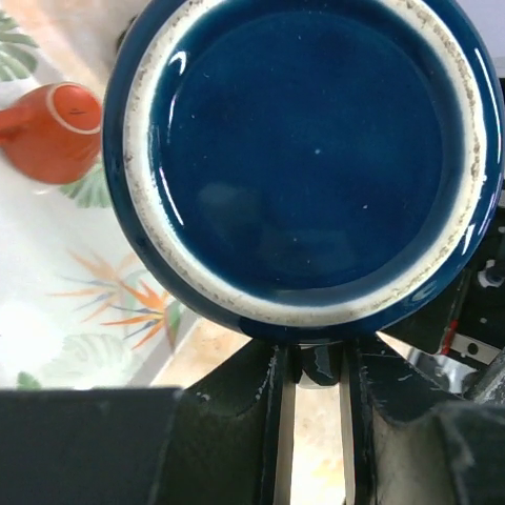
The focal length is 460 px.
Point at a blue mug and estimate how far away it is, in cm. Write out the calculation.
Location: (305, 118)
Endpoints: (106, 172), (502, 172)
Apparent span = 502 - 106 = 396 px
True span ~ 8.0 cm
Depth = focal length * true span / apparent span = 460 * 8.0 / 396 = 9.3 cm
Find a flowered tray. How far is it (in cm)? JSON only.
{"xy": [17, 302], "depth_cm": 29.3}
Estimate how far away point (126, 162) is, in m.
0.09
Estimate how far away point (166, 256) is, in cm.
9.4
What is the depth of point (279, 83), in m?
0.09
